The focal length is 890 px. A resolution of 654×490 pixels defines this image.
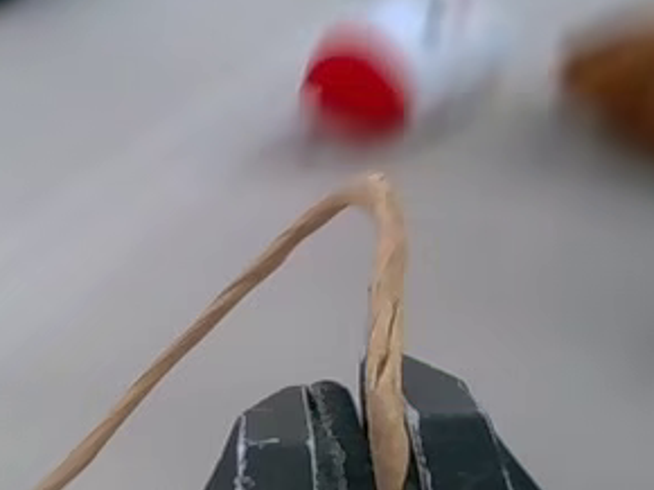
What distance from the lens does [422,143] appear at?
37.5cm

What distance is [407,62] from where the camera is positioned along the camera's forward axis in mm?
365

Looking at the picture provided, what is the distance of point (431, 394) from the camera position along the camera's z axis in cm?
7.9

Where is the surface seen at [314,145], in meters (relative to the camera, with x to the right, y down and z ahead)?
(-0.006, -0.040, 0.374)

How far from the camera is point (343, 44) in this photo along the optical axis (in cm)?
35.9

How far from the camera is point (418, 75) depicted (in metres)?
0.37

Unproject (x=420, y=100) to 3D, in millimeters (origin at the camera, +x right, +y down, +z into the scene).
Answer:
(37, -57, 370)

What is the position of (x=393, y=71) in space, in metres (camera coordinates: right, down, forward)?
(0.025, -0.066, 0.357)

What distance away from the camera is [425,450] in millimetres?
71

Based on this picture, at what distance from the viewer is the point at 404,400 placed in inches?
3.02

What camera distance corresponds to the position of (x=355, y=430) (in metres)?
0.08

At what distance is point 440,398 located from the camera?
0.08 meters
